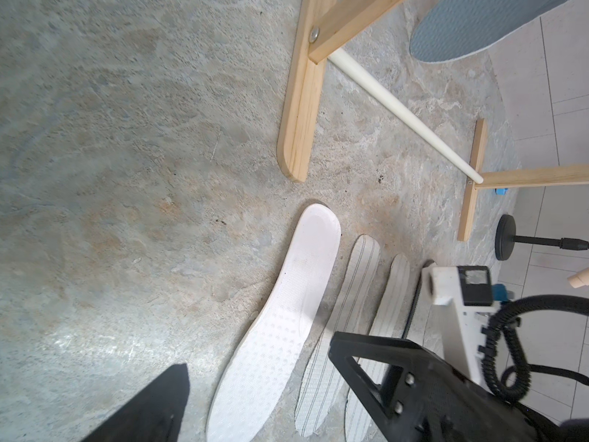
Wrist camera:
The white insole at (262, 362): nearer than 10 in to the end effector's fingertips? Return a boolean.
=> True
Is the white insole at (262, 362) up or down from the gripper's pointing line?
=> Down
